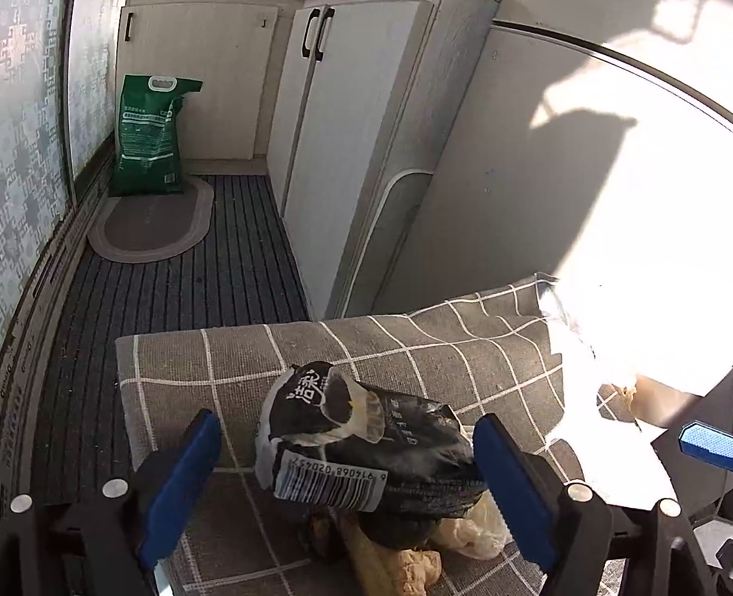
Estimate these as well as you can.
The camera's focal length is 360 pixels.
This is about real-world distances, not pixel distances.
Checking: how far is point (381, 303) from point (275, 8)? No need to be exact. -> Approximately 1040 mm.
Checking: how far is point (455, 163) from point (202, 122)? No need to be exact. -> Approximately 1046 mm.
Checking: how far is point (67, 407) from point (400, 149)? No need to be exact. -> Approximately 716 mm.
So how far away from us is point (400, 149) in this picture? No need to be exact. -> Approximately 471 mm.
Is point (202, 122) or is point (381, 303) the farther one from the camera? -> Point (202, 122).
Find the depth of point (275, 8). No need to be exact. -> Approximately 877 mm.
Which would the camera see as farther away: point (67, 407) or point (260, 575)? -> Point (67, 407).
